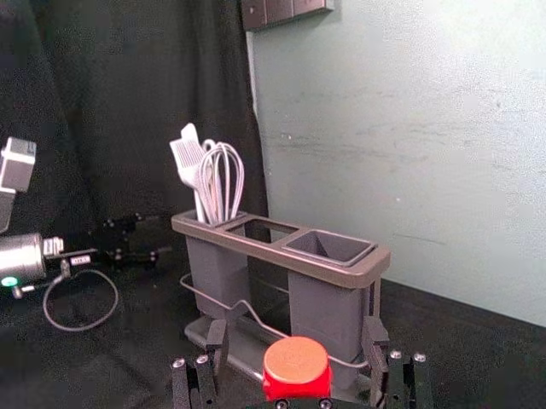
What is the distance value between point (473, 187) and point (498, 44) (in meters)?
0.266

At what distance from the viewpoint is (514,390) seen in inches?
12.88

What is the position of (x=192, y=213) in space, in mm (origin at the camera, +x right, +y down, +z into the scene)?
(-93, 10, 391)

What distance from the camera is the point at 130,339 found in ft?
1.395

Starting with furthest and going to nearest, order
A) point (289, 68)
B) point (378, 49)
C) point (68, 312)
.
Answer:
1. point (289, 68)
2. point (378, 49)
3. point (68, 312)

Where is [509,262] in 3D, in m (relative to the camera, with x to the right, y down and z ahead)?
(0.482, 0.117, 0.677)

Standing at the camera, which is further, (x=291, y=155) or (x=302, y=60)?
(x=291, y=155)

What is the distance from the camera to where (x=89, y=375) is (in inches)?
14.62

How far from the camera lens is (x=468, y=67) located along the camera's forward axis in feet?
2.057

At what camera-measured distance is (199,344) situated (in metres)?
0.399

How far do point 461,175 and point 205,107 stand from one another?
662 millimetres

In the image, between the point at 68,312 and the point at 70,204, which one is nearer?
the point at 68,312

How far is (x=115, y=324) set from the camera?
45.6cm

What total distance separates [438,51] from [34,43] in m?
0.814

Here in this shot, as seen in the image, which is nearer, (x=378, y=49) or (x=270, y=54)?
(x=378, y=49)

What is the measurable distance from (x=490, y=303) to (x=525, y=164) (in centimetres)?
31.1

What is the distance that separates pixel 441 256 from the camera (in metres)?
0.768

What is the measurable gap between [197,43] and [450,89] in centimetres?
62.4

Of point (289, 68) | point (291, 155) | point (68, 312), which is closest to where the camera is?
point (68, 312)

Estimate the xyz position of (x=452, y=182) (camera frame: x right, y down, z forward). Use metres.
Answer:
(0.381, -0.048, 0.706)

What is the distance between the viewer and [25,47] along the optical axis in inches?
26.49

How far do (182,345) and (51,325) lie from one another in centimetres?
20.3

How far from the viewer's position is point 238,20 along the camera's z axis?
88.4 cm
